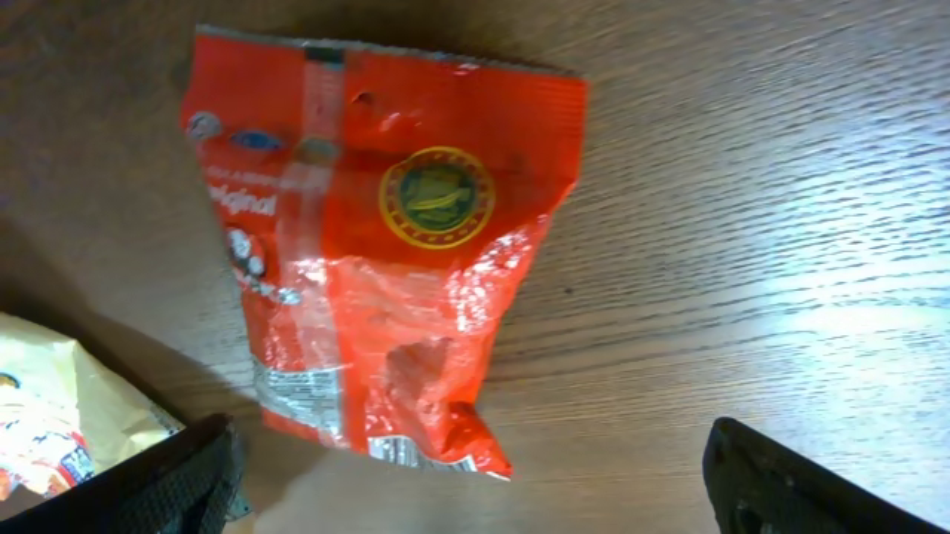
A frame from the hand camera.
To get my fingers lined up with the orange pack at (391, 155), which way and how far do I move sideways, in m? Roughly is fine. 0.02 left
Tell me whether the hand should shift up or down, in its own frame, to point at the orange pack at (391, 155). up
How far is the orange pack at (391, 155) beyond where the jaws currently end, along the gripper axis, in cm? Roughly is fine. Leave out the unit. 6
